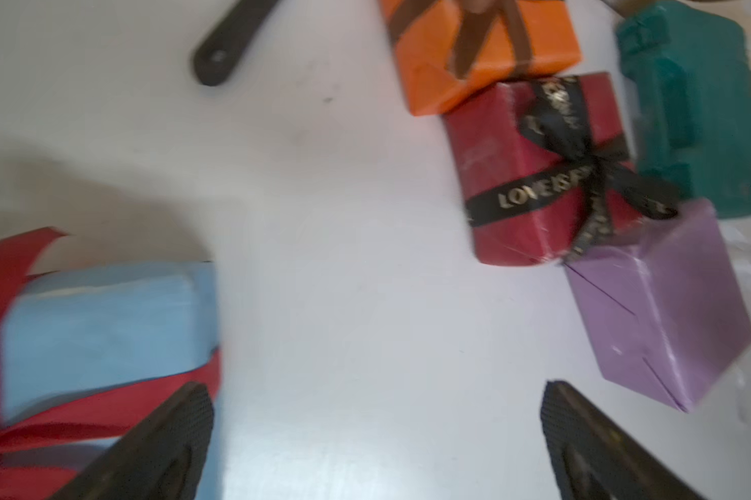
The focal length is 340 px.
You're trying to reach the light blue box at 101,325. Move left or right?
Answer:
left
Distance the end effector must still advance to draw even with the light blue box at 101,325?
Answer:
about 4.5 cm
